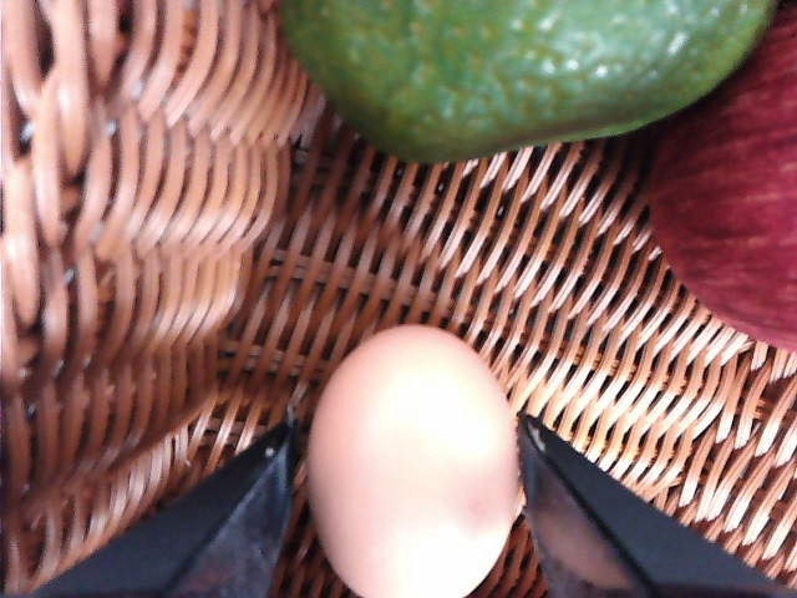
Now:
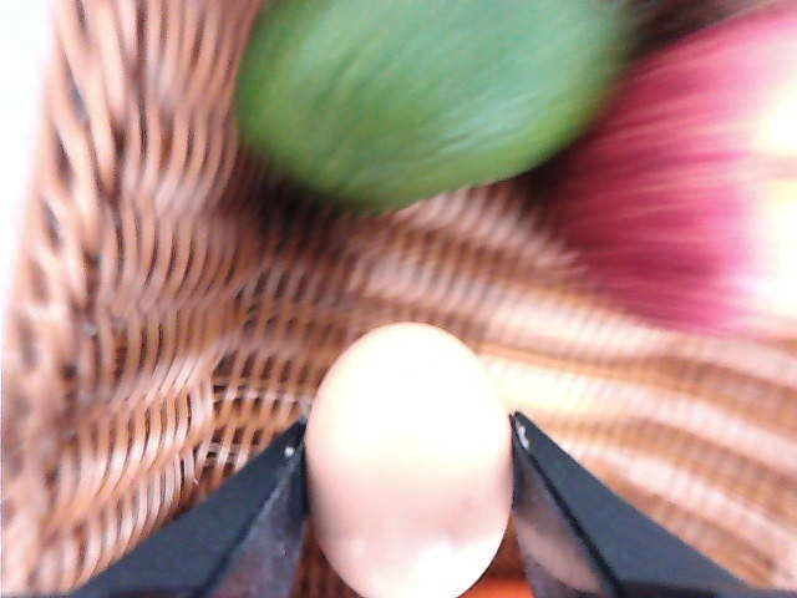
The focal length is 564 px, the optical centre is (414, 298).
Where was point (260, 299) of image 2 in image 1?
[286, 252]
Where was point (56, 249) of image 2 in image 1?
[22, 158]
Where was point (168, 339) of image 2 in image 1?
[170, 292]
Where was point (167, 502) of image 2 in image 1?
[152, 487]
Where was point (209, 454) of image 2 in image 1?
[207, 431]
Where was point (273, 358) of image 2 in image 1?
[294, 325]
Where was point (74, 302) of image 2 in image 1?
[40, 234]
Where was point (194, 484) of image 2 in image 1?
[186, 465]
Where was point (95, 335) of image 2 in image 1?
[71, 283]
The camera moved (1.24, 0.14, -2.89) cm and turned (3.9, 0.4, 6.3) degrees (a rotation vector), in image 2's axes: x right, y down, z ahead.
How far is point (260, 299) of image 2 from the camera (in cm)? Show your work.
In image 1: (286, 252)
Lens distortion: small
Without the rotation = (286, 252) rotated by (-3.9, -0.4, -6.3) degrees = (280, 305)
Shift in x = 280 - 260 = 20 px
Pixels from centre = 280 - 414 = -134 px
Depth = (focal length * move right - pixels from centre * move ahead) / shift = (564 * 1.24 - (-134) * (-2.89)) / 20 = (699.36 - 387.26) / 20 = 312.1 / 20 = 15.6 cm
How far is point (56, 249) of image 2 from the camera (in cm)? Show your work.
In image 1: (22, 158)
Lens distortion: small
Without the rotation = (22, 158) rotated by (-3.9, -0.4, -6.3) degrees = (10, 241)
Shift in x = 10 - 56 = -46 px
Pixels from centre = 10 - 414 = -404 px
Depth = (focal length * move right - pixels from centre * move ahead) / shift = (564 * 1.24 - (-404) * (-2.89)) / (-46) = (699.36 - 1167.56) / (-46) = -468.2 / (-46) = 10.2 cm
